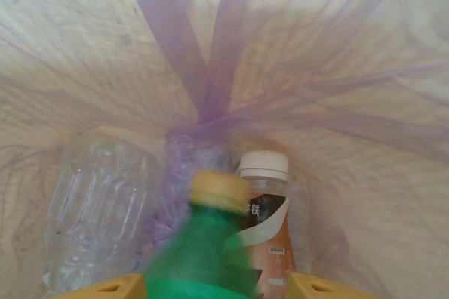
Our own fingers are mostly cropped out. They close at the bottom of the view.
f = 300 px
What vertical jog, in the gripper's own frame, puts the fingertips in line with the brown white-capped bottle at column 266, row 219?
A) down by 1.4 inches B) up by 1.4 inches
A
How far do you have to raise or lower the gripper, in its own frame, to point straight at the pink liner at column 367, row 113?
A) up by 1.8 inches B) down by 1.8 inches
A
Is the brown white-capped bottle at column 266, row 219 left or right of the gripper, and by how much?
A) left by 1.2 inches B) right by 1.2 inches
B
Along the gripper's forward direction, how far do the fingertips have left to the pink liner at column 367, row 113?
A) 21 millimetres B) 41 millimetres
B
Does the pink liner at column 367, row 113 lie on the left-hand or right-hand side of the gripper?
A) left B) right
B
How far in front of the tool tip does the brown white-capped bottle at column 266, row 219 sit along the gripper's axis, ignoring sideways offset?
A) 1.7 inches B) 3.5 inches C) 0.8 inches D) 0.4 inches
B
